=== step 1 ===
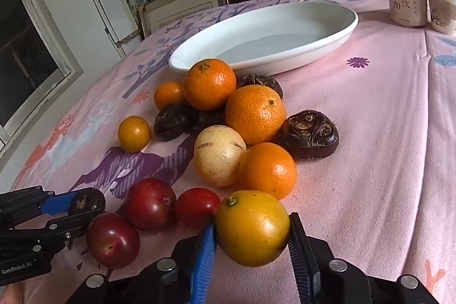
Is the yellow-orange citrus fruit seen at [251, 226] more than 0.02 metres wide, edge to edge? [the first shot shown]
yes

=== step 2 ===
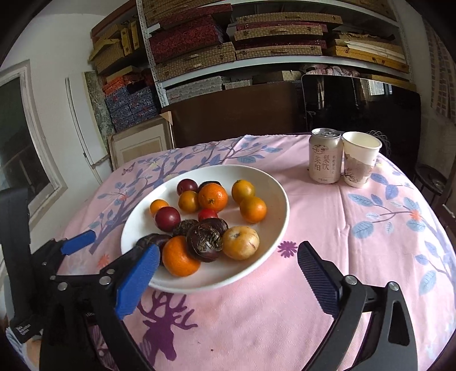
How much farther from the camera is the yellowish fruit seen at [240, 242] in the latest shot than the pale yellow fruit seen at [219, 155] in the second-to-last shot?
0.029 metres

